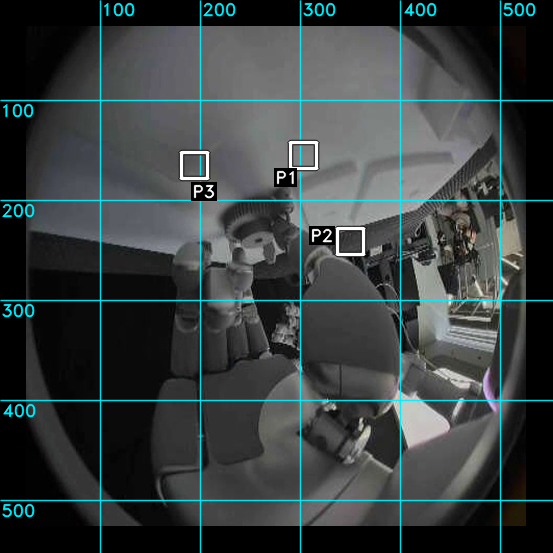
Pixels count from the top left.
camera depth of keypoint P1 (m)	0.074
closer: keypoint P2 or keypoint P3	keypoint P3
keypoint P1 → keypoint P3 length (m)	0.065
